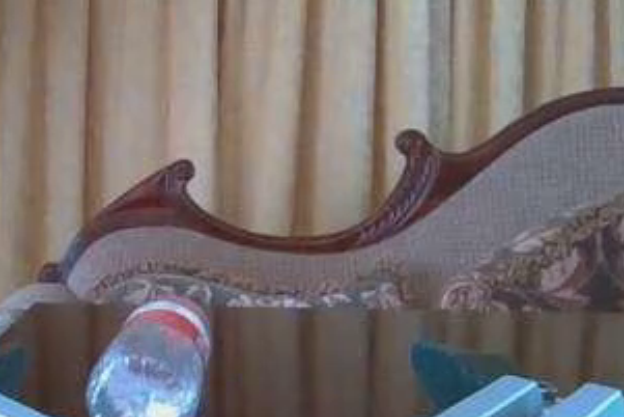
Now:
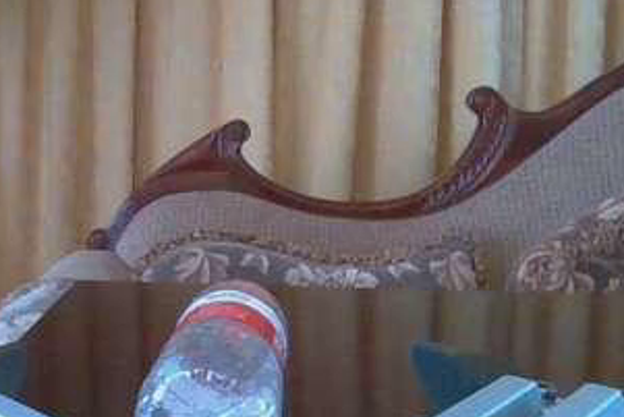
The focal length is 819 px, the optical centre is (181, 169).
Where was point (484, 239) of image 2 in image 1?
[411, 271]
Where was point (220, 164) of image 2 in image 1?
[167, 202]
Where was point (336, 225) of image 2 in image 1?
[276, 258]
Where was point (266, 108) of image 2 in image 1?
[211, 148]
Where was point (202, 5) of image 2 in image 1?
[151, 50]
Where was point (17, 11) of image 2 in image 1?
out of view
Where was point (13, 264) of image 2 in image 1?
out of view
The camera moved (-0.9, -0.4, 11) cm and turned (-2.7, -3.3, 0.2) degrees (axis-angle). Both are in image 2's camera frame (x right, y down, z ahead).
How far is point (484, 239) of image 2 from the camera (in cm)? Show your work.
In image 1: (411, 271)
Lens distortion: small
Corrected for the turn = (411, 271) rotated by (2.7, 3.3, -0.2) degrees = (462, 233)
Shift in x = 462 - 484 = -22 px
Pixels from centre = 462 - 181 = 281 px
Depth = (focal length * move right - pixels from centre * move ahead) / shift = (819 * (-0.9) - 281 * 11) / (-22) = (-737.1 - 3091) / (-22) = -3828.1 / (-22) = 174.0 cm
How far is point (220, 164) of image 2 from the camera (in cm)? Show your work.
In image 1: (167, 202)
Lens distortion: small
Corrected for the turn = (167, 202) rotated by (2.7, 3.3, -0.2) degrees = (214, 163)
Shift in x = 214 - 220 = -6 px, too small to triangulate
Depth ~ 187.1 cm
